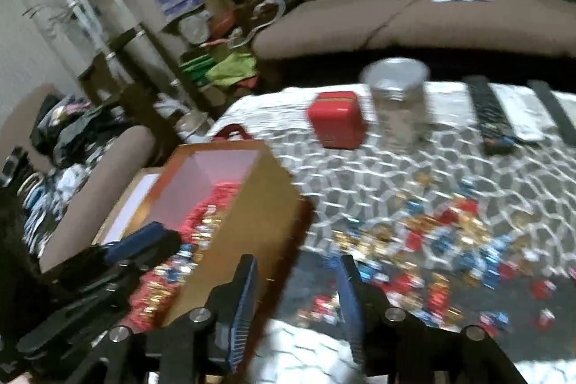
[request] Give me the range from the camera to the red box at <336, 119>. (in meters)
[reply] roughly 0.373 meters
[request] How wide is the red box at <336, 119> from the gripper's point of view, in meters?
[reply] roughly 0.074 meters
